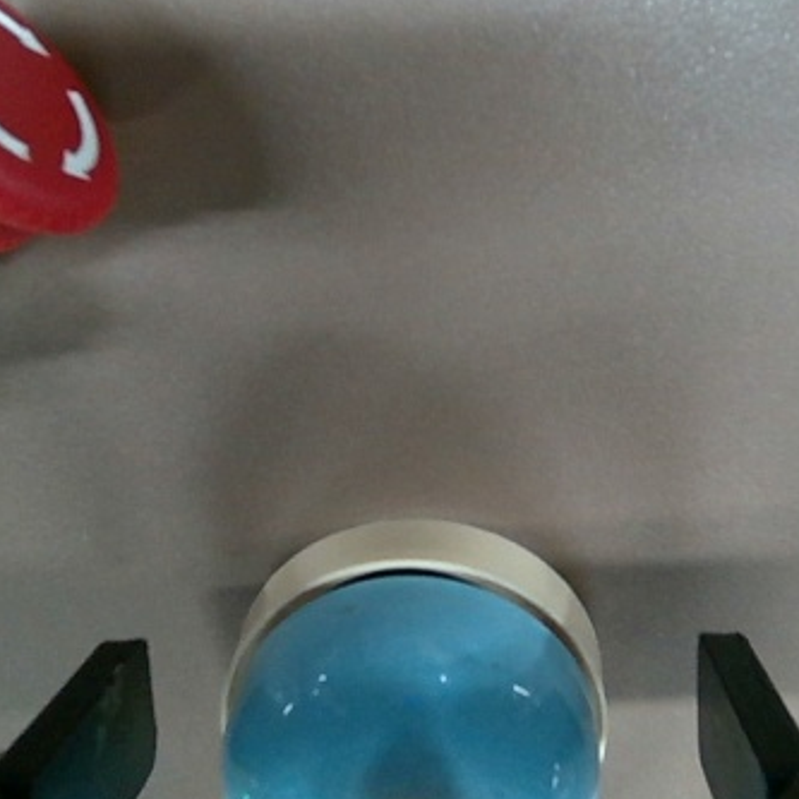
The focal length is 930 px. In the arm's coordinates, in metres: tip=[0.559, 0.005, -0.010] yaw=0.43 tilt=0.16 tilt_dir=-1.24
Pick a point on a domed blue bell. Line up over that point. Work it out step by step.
Domed blue bell: at (413, 709)
Where the gripper would land: (424, 653)
Offset right in the image ≈ 0.001 m
Offset up in the image ≈ 0.015 m, after correcting for the viewing angle (in raw pixels, the point is below the landing spot)
Image right, in the arm's axes = (cos(yaw), sin(yaw)) = (cos(0.43), sin(0.43)) = (0.909, 0.417)
Image up, in the arm's axes = (-sin(yaw), cos(yaw)) = (-0.417, 0.909)
Move = offset right * image right + offset up * image up = 0.001 * (0.909, 0.417) + 0.015 * (-0.417, 0.909) = (-0.005, 0.014) m
Target = tip + move = (0.559, 0.005) + (-0.005, 0.014) = (0.554, 0.019) m
Distance to move = sqrt((-0.005)^2 + 0.014^2) = 0.015 m
Lined up to begin with (within 0.02 m)? 0.015 < 0.02, so yes
